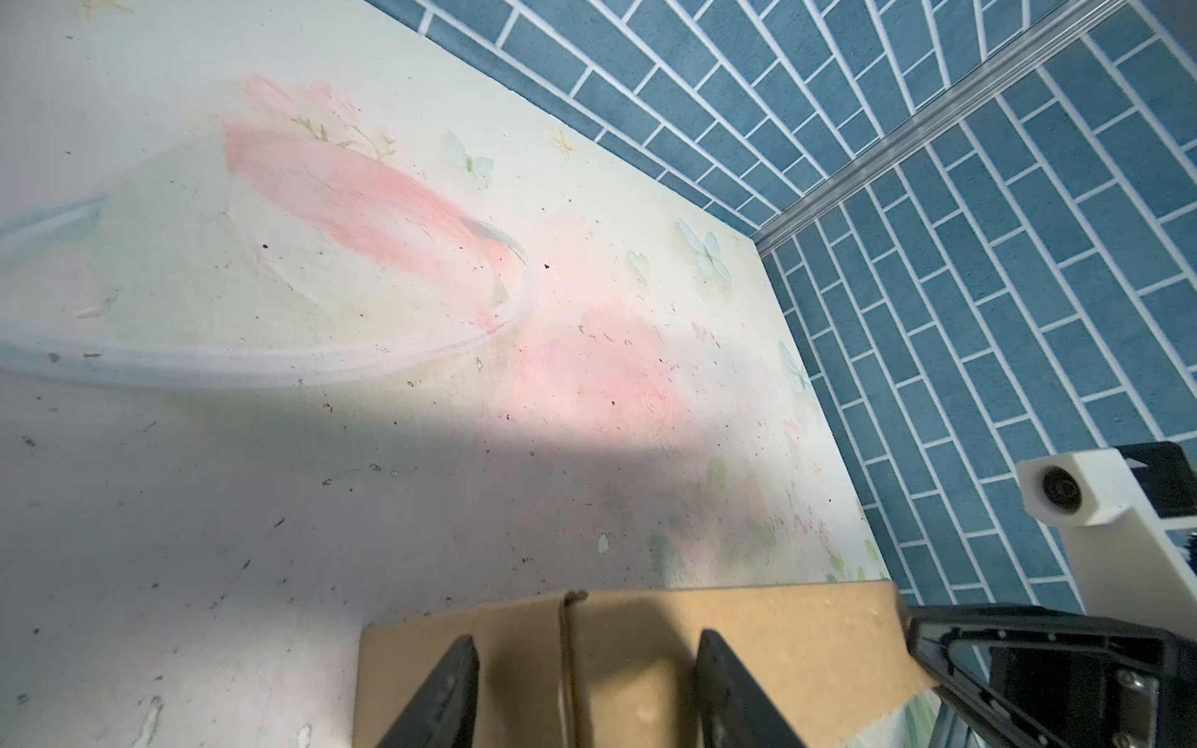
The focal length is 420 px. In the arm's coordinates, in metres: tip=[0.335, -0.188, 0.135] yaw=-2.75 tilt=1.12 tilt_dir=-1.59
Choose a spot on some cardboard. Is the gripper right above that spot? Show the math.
Cardboard: pixel (588, 661)
Going straight down, the gripper lands at: (578, 652)
Gap right in the picture ≈ -0.008 m (as if seen from straight overhead; perspective puts the point's pixel right of the landing spot)
Gap up in the picture ≈ -0.002 m
Picture right, in the arm's axes = (cos(yaw), sin(yaw)) = (cos(-2.75), sin(-2.75)) = (-0.924, -0.382)
Picture up, in the arm's axes = (-sin(yaw), cos(yaw)) = (0.382, -0.924)
Move = gap right × picture right + gap up × picture up = -0.008 × (-0.924, -0.382) + (-0.002) × (0.382, -0.924) = (0.007, 0.005) m
New position = tip + move = (0.335, -0.188) + (0.007, 0.005) = (0.342, -0.183) m
Length of the move = √(0.007² + 0.005²) = 0.009 m
Lined up (within 0.02 m)? 0.009 < 0.02, so yes
